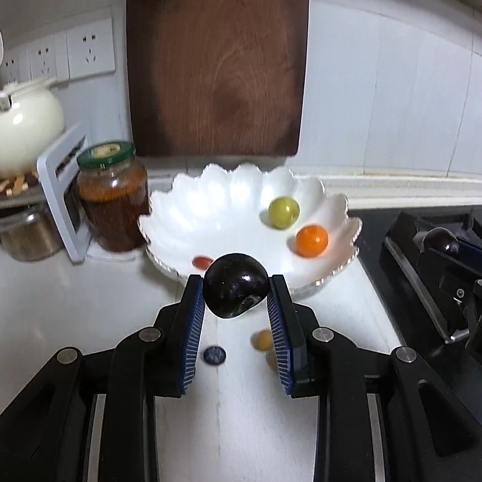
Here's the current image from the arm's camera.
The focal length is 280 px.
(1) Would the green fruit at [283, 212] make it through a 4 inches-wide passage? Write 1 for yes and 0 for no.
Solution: 1
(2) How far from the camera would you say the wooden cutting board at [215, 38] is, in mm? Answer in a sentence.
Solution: The depth of the wooden cutting board at [215, 38] is 344 millimetres.
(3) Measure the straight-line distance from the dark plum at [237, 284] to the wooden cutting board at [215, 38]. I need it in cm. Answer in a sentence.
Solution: A string stretched from the dark plum at [237, 284] to the wooden cutting board at [215, 38] would measure 36.2 centimetres.
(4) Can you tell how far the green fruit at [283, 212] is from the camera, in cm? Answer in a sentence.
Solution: The green fruit at [283, 212] appears at a camera distance of 40.3 centimetres.
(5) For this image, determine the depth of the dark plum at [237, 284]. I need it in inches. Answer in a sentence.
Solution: Looking through the camera, the dark plum at [237, 284] is about 4.4 inches away.
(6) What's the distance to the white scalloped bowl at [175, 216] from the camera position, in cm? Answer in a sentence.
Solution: The white scalloped bowl at [175, 216] appears at a camera distance of 40.7 centimetres.
